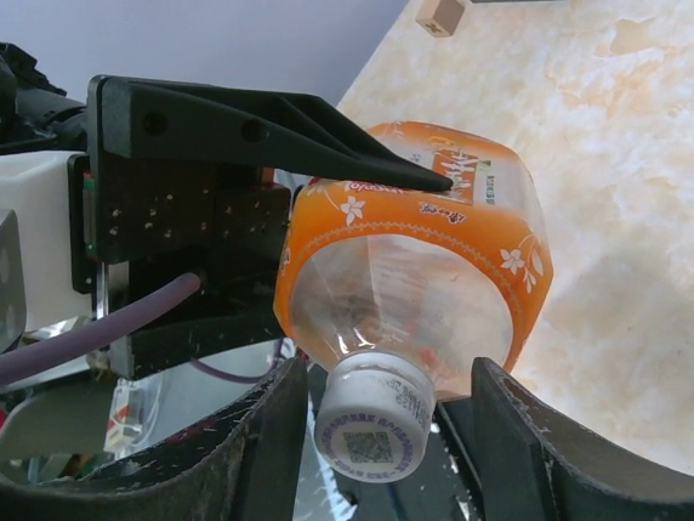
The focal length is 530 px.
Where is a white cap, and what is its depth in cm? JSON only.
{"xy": [373, 419], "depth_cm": 12.8}
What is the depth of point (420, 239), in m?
0.167
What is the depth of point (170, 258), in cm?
20.1
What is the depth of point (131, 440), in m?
0.787
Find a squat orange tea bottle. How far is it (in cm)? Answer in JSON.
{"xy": [416, 273], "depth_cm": 16.7}
